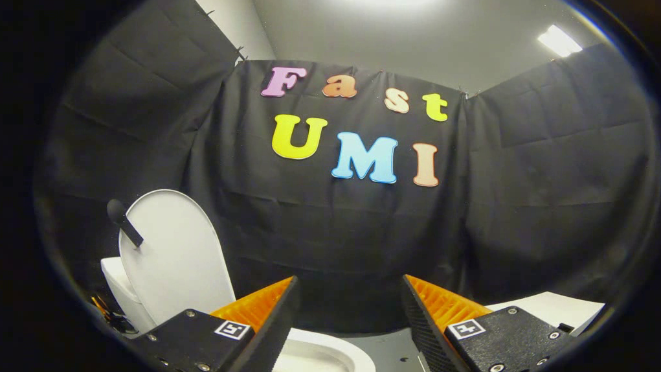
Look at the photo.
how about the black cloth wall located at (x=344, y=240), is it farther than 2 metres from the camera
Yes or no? No.
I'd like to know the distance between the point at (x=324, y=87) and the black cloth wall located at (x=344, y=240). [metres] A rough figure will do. 1.1 metres.
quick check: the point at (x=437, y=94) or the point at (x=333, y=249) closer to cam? The point at (x=333, y=249).
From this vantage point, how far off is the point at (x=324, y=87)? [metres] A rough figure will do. 1.3 metres.
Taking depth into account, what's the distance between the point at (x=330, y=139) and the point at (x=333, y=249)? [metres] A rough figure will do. 0.7 metres.
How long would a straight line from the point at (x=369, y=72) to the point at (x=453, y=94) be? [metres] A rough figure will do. 0.7 metres.
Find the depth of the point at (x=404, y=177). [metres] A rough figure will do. 1.2 metres.
